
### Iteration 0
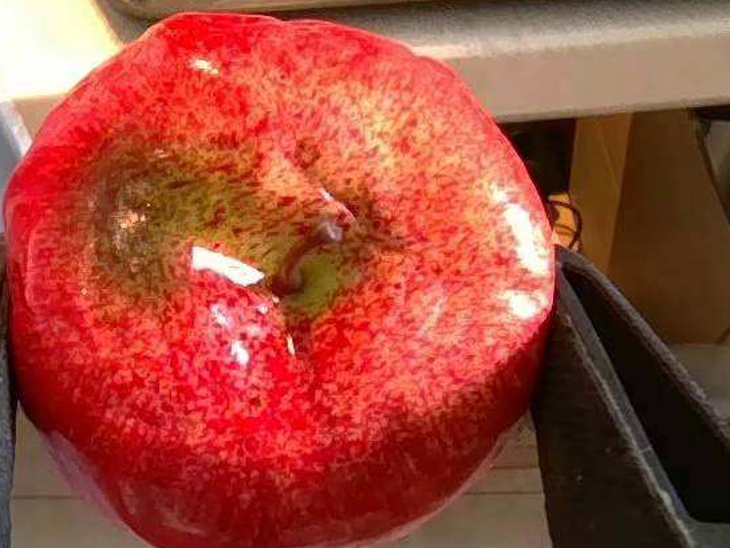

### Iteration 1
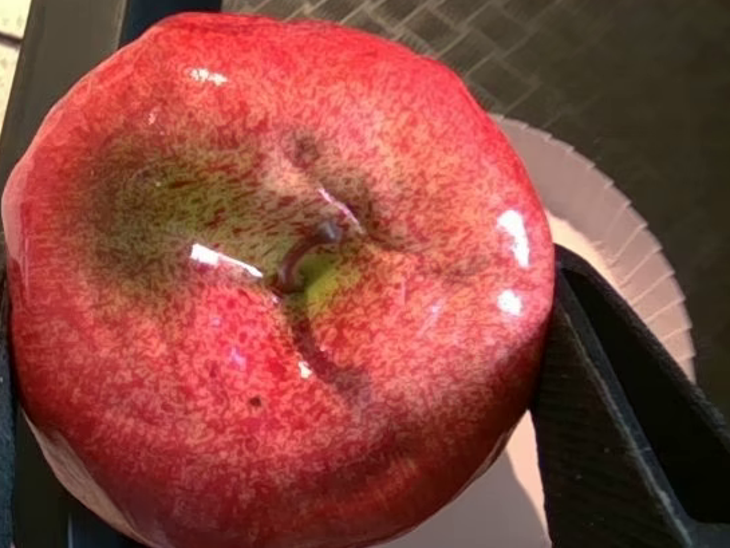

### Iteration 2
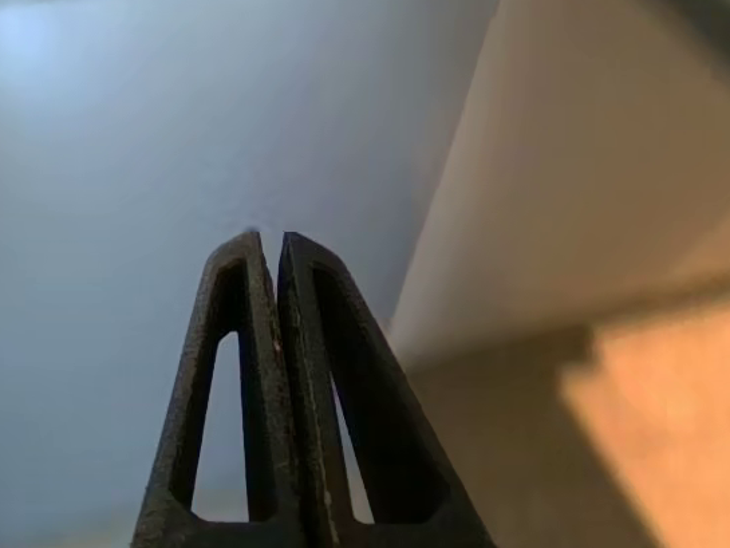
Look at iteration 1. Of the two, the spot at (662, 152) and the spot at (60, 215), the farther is the spot at (662, 152).

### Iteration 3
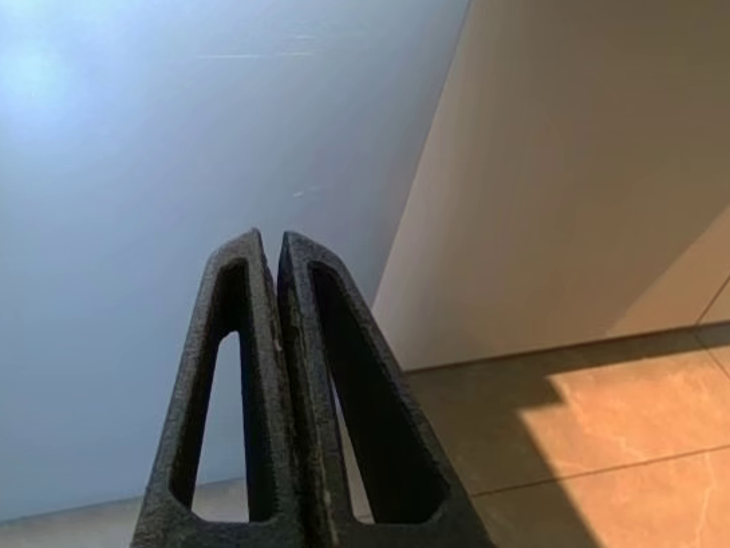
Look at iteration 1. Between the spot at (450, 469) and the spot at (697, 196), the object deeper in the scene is the spot at (697, 196).
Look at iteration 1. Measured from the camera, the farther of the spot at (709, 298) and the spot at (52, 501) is the spot at (709, 298).
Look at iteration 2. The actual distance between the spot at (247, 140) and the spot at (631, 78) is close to 418 millimeters.
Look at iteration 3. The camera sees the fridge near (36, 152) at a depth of 664 millimeters.
